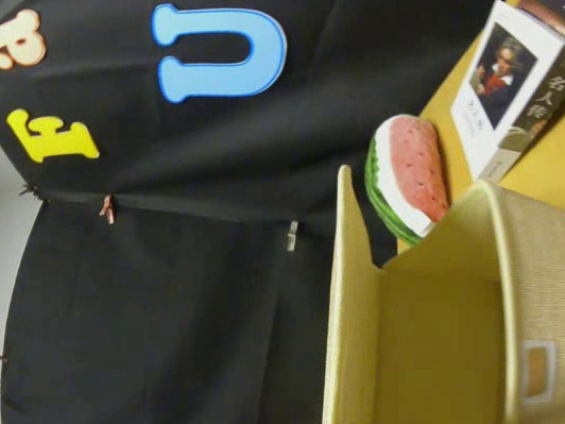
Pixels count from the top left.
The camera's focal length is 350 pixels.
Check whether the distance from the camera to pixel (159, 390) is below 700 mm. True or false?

false

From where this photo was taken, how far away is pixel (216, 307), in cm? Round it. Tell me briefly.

The camera is separated from pixel (216, 307) by 111 cm.

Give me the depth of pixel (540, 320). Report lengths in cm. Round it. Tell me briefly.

Pixel (540, 320) sits 13 cm from the camera.

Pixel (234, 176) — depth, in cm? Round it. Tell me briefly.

The z-distance from the camera to pixel (234, 176) is 112 cm.

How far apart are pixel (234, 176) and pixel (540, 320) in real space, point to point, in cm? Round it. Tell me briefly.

Between pixel (234, 176) and pixel (540, 320), the distance is 104 cm.

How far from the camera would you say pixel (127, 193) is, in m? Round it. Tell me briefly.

From the viewpoint of this photo, pixel (127, 193) is 1.26 m away.

